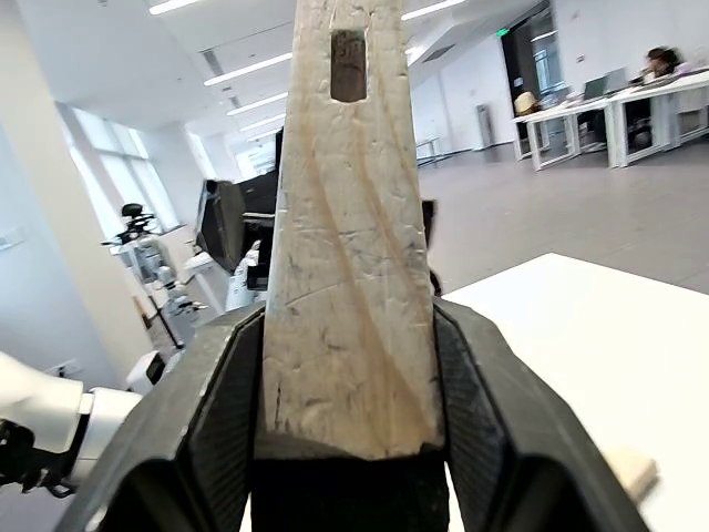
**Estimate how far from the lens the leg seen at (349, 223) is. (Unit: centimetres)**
8.8 centimetres

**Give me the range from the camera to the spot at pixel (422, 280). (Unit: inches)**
3.2 inches

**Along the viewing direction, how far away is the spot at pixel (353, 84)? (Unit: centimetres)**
10.5 centimetres

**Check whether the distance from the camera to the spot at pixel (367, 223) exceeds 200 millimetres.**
no

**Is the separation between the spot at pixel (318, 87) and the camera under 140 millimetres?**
yes

